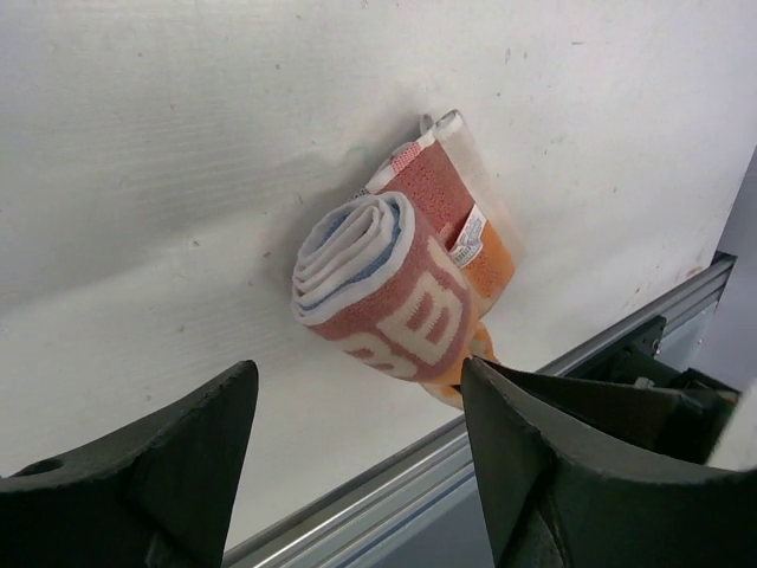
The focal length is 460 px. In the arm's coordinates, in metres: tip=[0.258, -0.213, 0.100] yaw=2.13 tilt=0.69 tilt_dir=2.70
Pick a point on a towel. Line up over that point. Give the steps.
Towel: pixel (380, 289)
Where the gripper would land: (255, 264)
Error right in the picture ≈ 0.028 m
Error up in the picture ≈ 0.006 m (as if seen from straight overhead; perspective puts the point's pixel below the landing spot)
Picture right, in the arm's axes = (cos(yaw), sin(yaw)) = (cos(2.13), sin(2.13)) = (-0.531, 0.848)
Picture up, in the arm's axes = (-sin(yaw), cos(yaw)) = (-0.848, -0.531)
Move = error right * picture right + error up * picture up = 0.028 * (-0.531, 0.848) + 0.006 * (-0.848, -0.531) = (-0.020, 0.021) m
Target = tip + move = (0.258, -0.213) + (-0.020, 0.021) = (0.238, -0.192) m
Distance to move = sqrt((-0.020)^2 + 0.021^2) = 0.029 m
Lined up already (within 0.02 m)? 0.029 >= 0.02, so no
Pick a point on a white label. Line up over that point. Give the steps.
White label: pixel (468, 245)
Where the gripper would land: (255, 264)
Error right in the picture ≈ 0.109 m
Error up in the picture ≈ -0.005 m (as if seen from straight overhead; perspective puts the point's pixel above the landing spot)
Picture right, in the arm's axes = (cos(yaw), sin(yaw)) = (cos(2.13), sin(2.13)) = (-0.531, 0.848)
Picture up, in the arm's axes = (-sin(yaw), cos(yaw)) = (-0.848, -0.531)
Move = error right * picture right + error up * picture up = 0.109 * (-0.531, 0.848) + (-0.005) * (-0.848, -0.531) = (-0.054, 0.095) m
Target = tip + move = (0.258, -0.213) + (-0.054, 0.095) = (0.204, -0.118) m
Distance to move = sqrt((-0.054)^2 + 0.095^2) = 0.109 m
Lined up already (within 0.02 m)? 0.109 >= 0.02, so no
